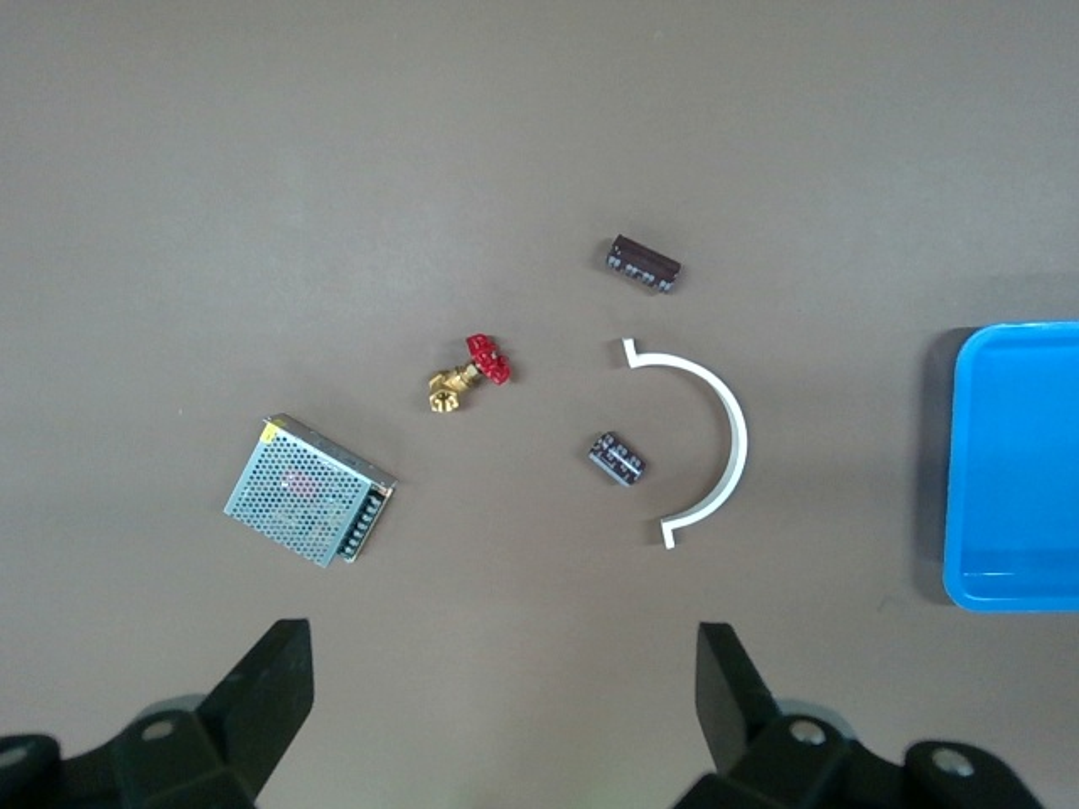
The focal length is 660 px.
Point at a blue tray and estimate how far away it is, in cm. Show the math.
Location: (1014, 476)
Edges: (1011, 324), (1011, 610)
Apparent size = 610 − 324 = 286 px
Physical size ≈ 26.3 cm
Depth = focal length × physical size ÷ apparent size = 660 × 26.3 ÷ 286 = 60.7 cm
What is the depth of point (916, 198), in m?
0.57
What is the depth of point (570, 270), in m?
0.60
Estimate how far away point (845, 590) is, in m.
0.63
